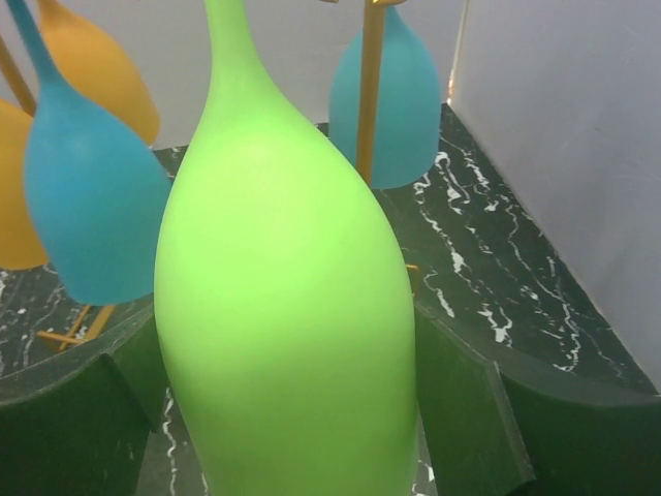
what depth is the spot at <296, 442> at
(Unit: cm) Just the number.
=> 10.3
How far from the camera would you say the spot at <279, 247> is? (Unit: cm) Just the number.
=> 9.4
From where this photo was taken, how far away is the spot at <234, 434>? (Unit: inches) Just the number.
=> 4.1
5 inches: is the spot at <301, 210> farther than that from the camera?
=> no
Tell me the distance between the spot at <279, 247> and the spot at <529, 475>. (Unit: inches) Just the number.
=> 2.3
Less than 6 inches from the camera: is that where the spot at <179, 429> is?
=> no
